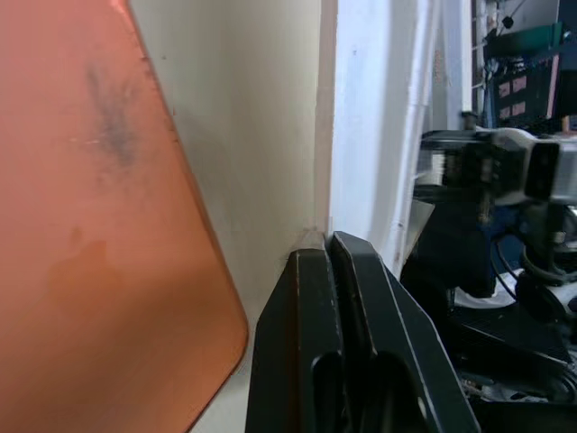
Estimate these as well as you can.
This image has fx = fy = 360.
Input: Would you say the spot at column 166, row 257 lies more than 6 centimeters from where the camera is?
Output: yep
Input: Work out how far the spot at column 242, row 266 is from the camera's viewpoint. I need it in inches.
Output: ~5.8 inches
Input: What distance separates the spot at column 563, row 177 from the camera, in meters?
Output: ~0.253 meters
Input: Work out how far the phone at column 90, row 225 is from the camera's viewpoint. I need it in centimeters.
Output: ~9.2 centimeters
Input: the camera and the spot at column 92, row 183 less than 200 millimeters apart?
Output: yep
